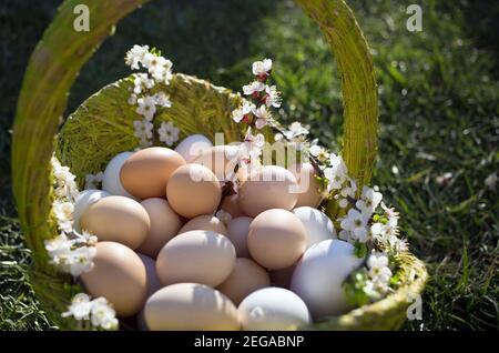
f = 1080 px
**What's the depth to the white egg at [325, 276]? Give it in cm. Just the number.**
68.8

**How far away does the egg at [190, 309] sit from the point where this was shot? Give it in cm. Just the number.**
64.0

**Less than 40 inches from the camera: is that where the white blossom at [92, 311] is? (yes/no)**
yes

